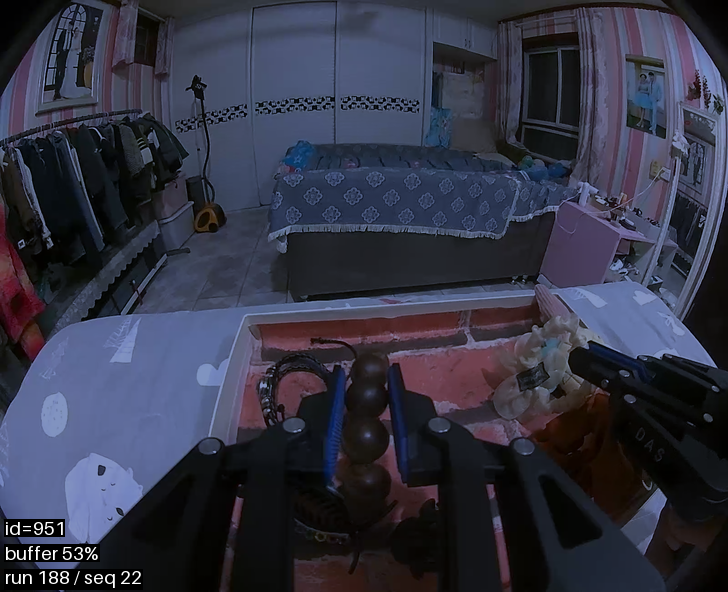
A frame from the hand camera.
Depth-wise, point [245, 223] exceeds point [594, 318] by 2.37 m.
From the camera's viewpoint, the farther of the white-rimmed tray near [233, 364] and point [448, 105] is point [448, 105].
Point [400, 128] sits 2.80 m from the camera.
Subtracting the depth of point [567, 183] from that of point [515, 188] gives -0.52 m.
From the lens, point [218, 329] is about 0.27 m away.
